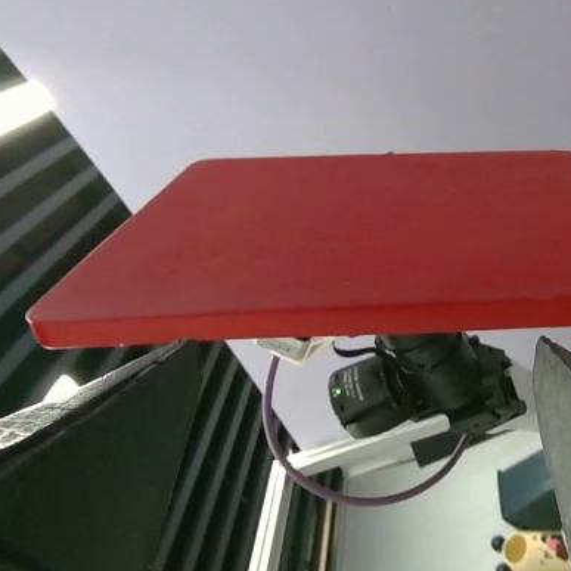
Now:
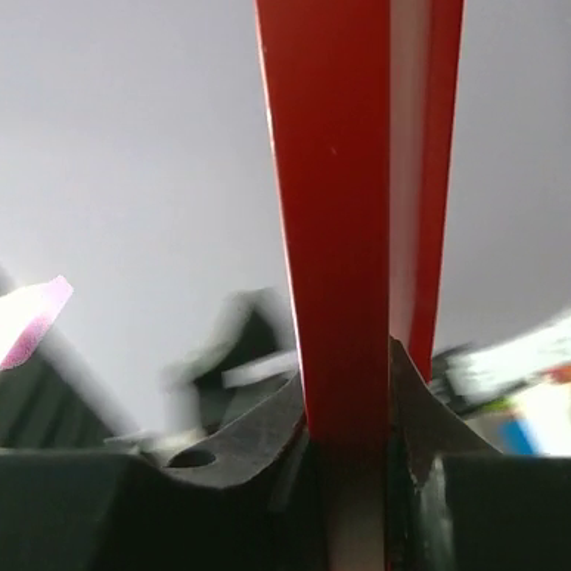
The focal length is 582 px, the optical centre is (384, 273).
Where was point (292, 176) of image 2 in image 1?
moved
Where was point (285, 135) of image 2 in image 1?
moved
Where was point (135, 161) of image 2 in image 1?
[299, 105]
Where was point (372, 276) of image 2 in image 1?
moved
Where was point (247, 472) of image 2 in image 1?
on the gripper
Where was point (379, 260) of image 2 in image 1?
moved
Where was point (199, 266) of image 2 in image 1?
hidden
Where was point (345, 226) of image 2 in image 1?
moved
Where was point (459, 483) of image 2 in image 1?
on the gripper
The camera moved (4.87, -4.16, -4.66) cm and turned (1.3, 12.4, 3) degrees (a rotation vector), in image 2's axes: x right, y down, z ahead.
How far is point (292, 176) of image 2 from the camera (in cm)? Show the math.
Match in image 1: it moved, so can't triangulate
Estimated depth ≈ 6.4 cm
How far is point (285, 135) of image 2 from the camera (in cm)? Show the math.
Match in image 1: it moved, so can't triangulate
Estimated depth ≈ 6.1 cm
